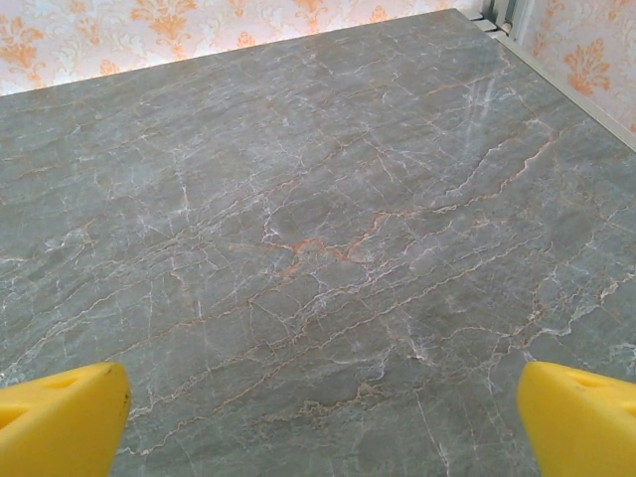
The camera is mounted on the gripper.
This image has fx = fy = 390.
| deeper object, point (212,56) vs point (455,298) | point (212,56) |
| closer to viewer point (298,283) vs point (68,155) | point (298,283) |
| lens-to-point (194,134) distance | 29.0 cm |
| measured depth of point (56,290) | 20.7 cm |
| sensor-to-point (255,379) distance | 16.7 cm |
